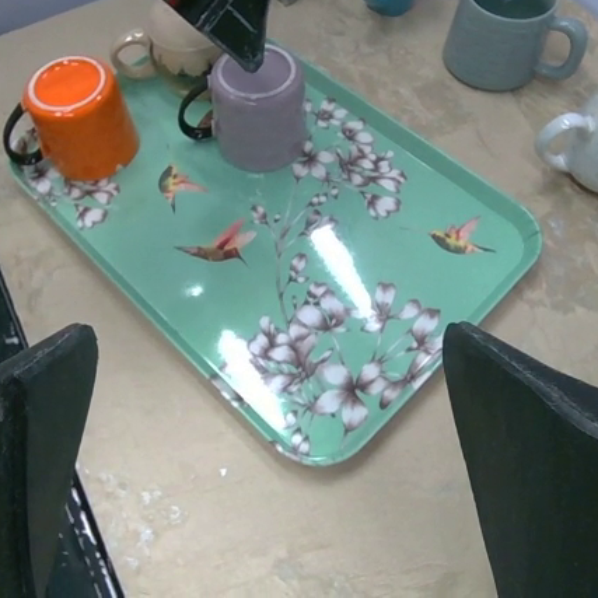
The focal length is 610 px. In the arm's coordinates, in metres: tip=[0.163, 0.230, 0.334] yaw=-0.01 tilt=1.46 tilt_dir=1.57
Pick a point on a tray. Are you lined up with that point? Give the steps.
Tray: at (303, 269)
Going straight down, the gripper lands at: (293, 541)
Offset right in the image ≈ 0.012 m
Offset up in the image ≈ 0.218 m
Image right, in the arm's axes = (cos(yaw), sin(yaw)) = (cos(-0.01), sin(-0.01)) = (1.000, -0.010)
Image up, in the arm's axes = (-sin(yaw), cos(yaw)) = (0.010, 1.000)
Move = offset right × image right + offset up × image up = 0.012 × (1.000, -0.010) + 0.218 × (0.010, 1.000) = (0.014, 0.218) m
Goal = tip + move = (0.163, 0.230) + (0.014, 0.218) = (0.177, 0.448) m
Length of the move = √(0.014² + 0.218²) = 0.218 m
Lined up (within 0.02 m)? 0.218 ≥ 0.02, so no
